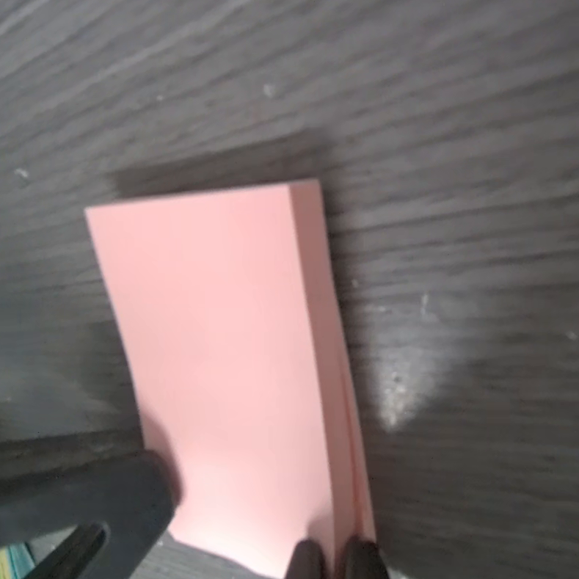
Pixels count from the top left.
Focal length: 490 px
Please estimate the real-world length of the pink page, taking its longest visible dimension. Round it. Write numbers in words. Seven centimetres.
